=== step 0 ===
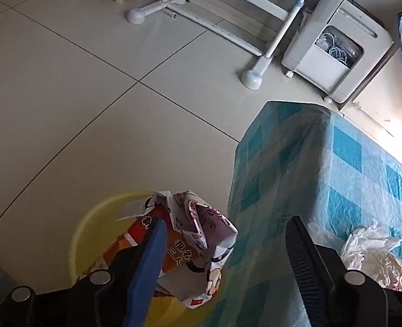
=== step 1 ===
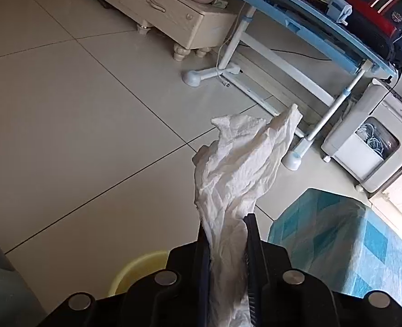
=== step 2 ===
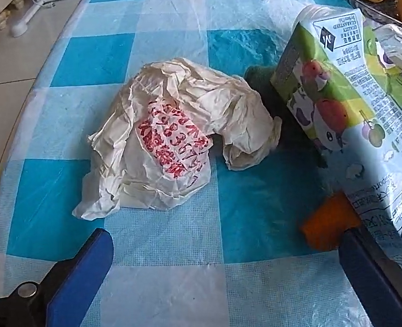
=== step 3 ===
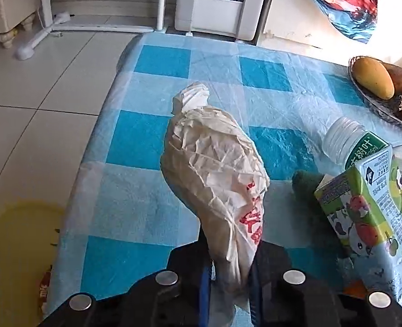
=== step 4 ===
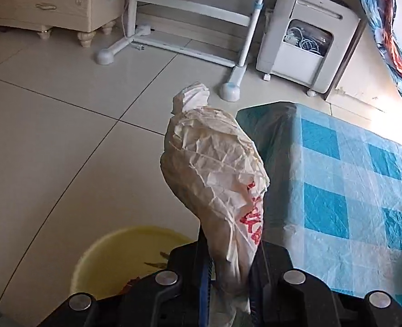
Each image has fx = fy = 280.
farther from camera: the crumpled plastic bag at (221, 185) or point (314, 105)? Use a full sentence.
When the crumpled plastic bag at (221, 185) and point (314, 105) are compared by camera distance, the farther is point (314, 105).
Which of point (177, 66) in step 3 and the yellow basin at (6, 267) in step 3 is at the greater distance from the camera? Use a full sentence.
Given point (177, 66) in step 3 and the yellow basin at (6, 267) in step 3, the farther one from the lens is the yellow basin at (6, 267) in step 3.
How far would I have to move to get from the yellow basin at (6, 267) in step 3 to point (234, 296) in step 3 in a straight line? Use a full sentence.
The distance from the yellow basin at (6, 267) in step 3 to point (234, 296) in step 3 is 43.8 cm.
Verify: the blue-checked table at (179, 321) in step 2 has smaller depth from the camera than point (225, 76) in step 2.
Yep
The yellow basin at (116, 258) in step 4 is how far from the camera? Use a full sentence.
The distance from the camera to the yellow basin at (116, 258) in step 4 comes out to 42.9 cm.
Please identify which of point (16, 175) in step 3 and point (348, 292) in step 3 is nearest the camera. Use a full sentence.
Between point (16, 175) in step 3 and point (348, 292) in step 3, the one more in the foreground is point (348, 292) in step 3.
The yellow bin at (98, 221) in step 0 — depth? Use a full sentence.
From where the picture was taken, the yellow bin at (98, 221) in step 0 is about 38.1 cm away.
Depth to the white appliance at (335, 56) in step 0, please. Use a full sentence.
The white appliance at (335, 56) in step 0 sits 106.7 cm from the camera.
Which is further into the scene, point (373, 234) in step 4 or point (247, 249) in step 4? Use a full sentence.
Between point (373, 234) in step 4 and point (247, 249) in step 4, the one lying at greater depth is point (373, 234) in step 4.
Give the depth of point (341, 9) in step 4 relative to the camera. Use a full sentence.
The distance between the lens and point (341, 9) in step 4 is 91.0 cm.
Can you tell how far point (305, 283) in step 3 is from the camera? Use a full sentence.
The scene depth at point (305, 283) in step 3 is 7.3 cm.
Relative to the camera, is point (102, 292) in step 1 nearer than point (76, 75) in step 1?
Yep
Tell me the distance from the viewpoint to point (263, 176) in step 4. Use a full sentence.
In camera coordinates, point (263, 176) in step 4 has a depth of 10.2 cm.
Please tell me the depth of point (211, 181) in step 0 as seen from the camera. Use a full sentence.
Point (211, 181) in step 0 has a depth from the camera of 77.6 cm.
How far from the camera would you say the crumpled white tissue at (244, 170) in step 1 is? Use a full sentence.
The crumpled white tissue at (244, 170) in step 1 sits 11.7 cm from the camera.
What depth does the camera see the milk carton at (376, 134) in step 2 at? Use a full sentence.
The estimated depth of the milk carton at (376, 134) in step 2 from the camera is 9.0 cm.
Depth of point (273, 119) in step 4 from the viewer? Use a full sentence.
Point (273, 119) in step 4 appears at a camera distance of 39.8 cm.
